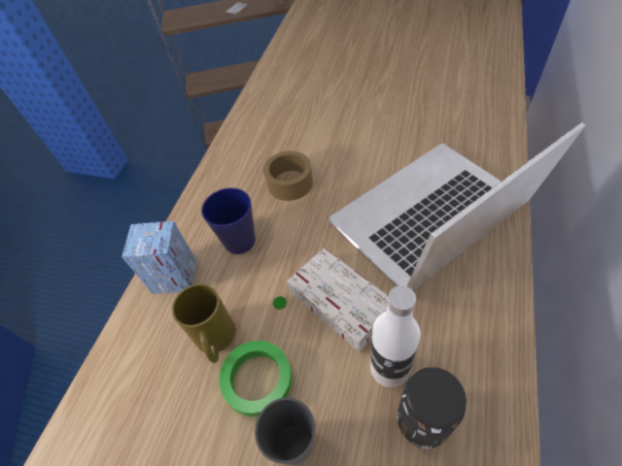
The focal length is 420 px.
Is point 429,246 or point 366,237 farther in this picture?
point 366,237

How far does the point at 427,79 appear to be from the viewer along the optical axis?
3.529ft

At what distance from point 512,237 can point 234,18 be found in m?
1.466

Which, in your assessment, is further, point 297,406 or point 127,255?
point 127,255

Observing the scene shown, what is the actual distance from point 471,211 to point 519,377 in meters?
0.268

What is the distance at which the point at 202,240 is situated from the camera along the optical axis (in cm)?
83.1

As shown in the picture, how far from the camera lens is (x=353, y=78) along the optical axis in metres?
1.108

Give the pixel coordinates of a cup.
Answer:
[227, 213]

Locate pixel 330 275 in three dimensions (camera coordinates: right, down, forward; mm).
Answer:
(34, 71, 709)

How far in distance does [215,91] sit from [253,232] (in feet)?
4.558

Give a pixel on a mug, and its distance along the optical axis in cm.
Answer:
(199,310), 70.1 cm

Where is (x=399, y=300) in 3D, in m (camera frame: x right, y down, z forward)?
(0.098, 0.074, 0.462)

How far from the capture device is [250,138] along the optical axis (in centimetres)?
100.2

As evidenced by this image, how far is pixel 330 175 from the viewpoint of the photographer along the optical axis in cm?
90.5

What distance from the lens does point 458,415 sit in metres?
0.485

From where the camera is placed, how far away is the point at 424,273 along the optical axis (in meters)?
0.663

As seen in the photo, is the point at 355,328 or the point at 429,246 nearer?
the point at 429,246

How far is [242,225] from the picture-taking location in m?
0.730

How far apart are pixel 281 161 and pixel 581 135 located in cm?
71.9
